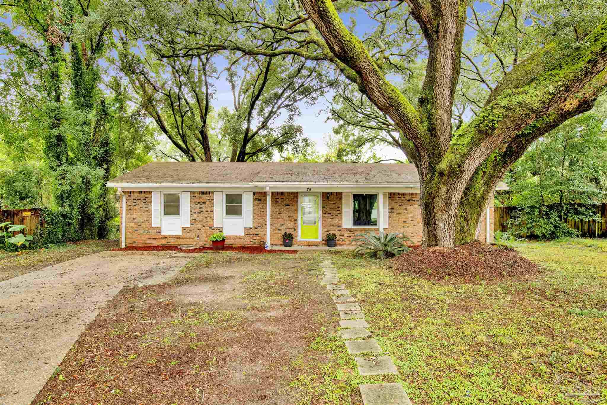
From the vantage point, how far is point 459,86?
1582cm

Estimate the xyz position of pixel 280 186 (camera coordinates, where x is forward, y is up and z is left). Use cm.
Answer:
(919, 54, 77)

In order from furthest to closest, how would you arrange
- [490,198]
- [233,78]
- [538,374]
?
[233,78], [490,198], [538,374]

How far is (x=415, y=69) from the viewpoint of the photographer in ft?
49.6

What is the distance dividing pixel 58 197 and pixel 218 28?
8.62m

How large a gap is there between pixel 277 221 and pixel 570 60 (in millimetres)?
8426

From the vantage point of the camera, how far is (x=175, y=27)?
9172 millimetres

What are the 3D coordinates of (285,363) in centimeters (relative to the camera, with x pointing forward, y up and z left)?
(257, -149, 17)

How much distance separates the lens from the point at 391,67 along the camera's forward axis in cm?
1205

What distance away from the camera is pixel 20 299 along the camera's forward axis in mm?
4477

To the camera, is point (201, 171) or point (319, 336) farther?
point (201, 171)

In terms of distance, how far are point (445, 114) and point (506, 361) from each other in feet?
17.7

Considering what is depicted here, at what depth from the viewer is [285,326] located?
3.35 m

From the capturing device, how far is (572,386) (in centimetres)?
217

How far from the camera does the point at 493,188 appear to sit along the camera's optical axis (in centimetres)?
632

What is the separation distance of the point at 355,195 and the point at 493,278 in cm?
569

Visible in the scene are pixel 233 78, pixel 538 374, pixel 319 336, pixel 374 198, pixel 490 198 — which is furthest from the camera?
pixel 233 78

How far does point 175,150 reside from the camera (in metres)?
26.3

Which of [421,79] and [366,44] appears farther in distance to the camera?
[421,79]

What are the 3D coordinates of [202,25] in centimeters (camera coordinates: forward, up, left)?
(911, 581, 333)

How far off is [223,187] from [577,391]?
377 inches

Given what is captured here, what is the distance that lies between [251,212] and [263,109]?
8.49 meters

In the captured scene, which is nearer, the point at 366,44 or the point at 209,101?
the point at 366,44
